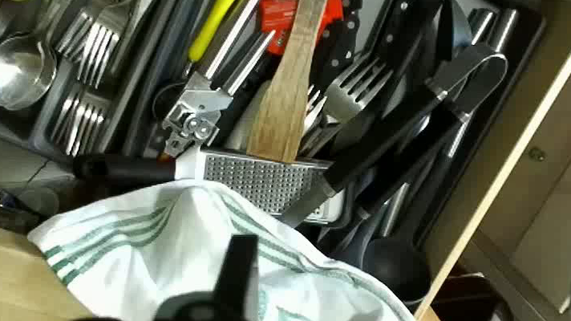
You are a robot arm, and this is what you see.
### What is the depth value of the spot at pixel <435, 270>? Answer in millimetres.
628 millimetres.

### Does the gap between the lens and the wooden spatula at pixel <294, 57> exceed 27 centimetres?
Yes.

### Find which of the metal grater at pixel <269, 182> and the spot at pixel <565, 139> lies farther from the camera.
The spot at pixel <565, 139>.

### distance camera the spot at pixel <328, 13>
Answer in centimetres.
55.7 centimetres.

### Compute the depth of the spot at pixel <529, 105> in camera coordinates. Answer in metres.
0.583 metres.

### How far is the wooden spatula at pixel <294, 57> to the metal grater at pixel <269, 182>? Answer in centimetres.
12.6 centimetres.

